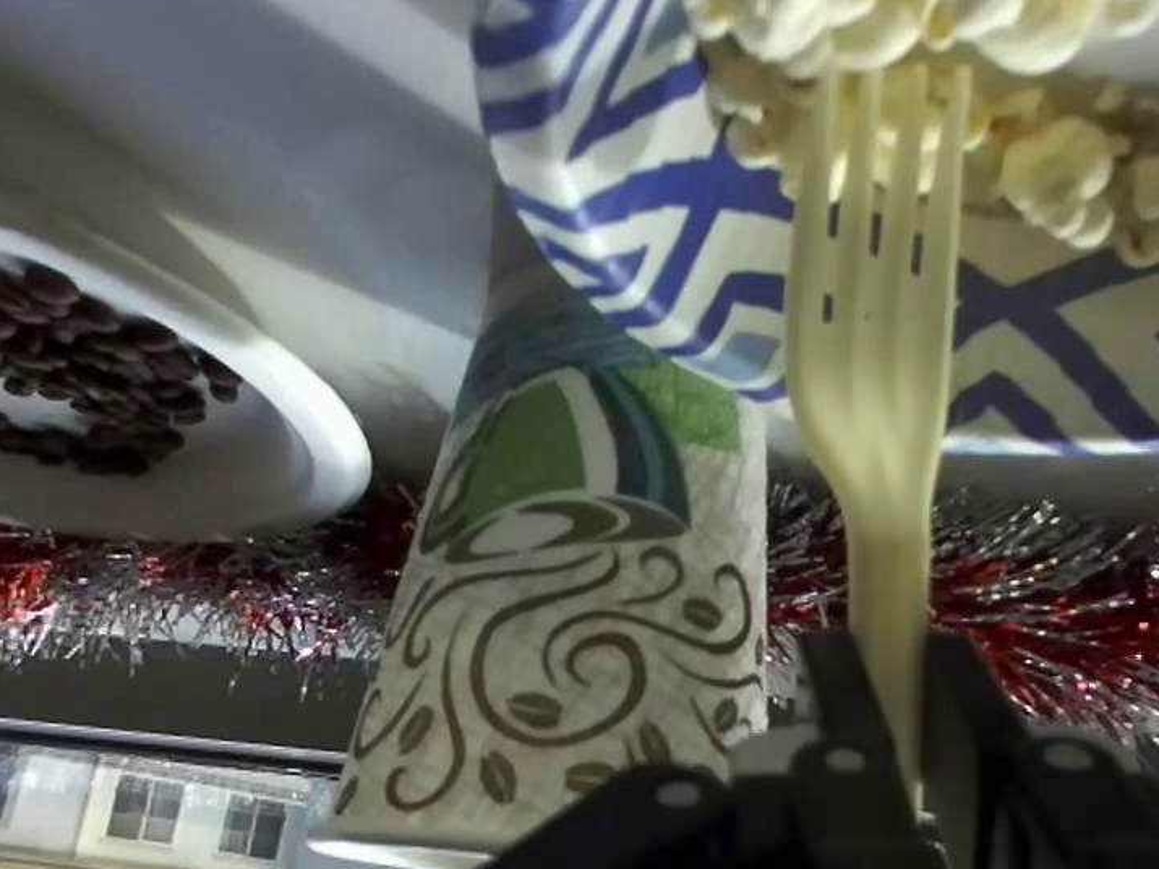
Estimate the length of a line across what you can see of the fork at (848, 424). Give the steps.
Real size: about 2.0 cm
Edges: (796, 421), (943, 430)
Size in pixels = sqrt((943 - 796)^2 + (430 - 421)^2) = 147 px
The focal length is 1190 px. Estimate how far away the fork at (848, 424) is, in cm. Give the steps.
Distance from the camera = focal length * real size / size in pixels = 1190 * 2.0 / 147 = 16.2 cm
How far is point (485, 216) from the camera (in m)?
0.23
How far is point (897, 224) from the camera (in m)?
0.16
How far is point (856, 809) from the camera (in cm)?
11.8
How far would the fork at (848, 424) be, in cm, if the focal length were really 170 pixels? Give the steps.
Distance from the camera = focal length * real size / size in pixels = 170 * 2.0 / 147 = 2.3 cm
